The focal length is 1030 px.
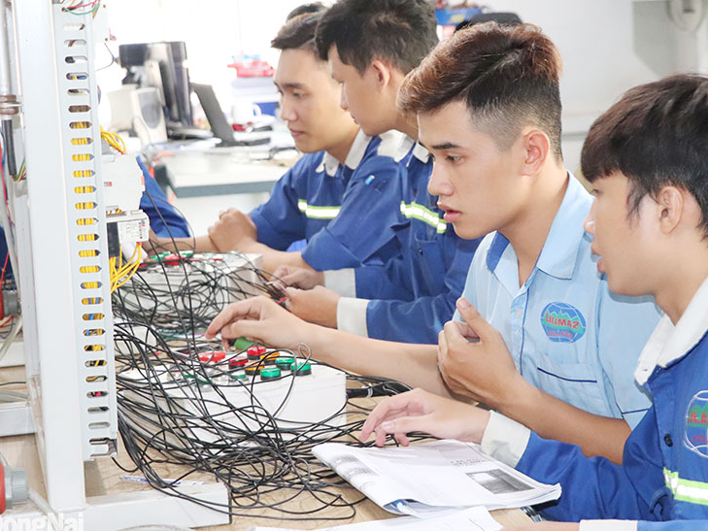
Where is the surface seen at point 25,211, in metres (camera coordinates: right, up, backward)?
(-0.39, 0.06, -1.22)

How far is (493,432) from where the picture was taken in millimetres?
1375

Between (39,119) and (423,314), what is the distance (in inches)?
44.5

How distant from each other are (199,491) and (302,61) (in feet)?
6.17

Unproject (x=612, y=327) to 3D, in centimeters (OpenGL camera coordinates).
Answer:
(37, -9, -147)

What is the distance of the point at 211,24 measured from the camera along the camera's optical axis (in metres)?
5.79

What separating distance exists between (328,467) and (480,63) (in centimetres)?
71

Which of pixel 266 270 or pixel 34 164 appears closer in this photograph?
pixel 34 164

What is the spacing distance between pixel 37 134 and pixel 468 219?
0.74 m

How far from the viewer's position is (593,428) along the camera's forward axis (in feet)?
4.84

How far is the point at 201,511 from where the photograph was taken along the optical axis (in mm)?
1217

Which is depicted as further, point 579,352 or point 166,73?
point 166,73

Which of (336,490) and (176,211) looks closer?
(336,490)

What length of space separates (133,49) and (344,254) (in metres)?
2.68

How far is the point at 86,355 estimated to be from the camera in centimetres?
118

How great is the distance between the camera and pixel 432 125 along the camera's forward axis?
1674 millimetres

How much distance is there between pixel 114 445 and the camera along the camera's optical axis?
121cm

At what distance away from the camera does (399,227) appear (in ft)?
8.33

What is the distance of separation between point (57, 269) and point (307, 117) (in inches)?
70.5

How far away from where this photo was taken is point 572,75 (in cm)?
577

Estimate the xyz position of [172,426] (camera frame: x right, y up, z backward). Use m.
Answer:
(-0.25, -0.22, -1.44)

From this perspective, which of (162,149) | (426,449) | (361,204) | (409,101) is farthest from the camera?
(162,149)

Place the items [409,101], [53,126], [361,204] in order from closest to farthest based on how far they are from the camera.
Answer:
[53,126] → [409,101] → [361,204]
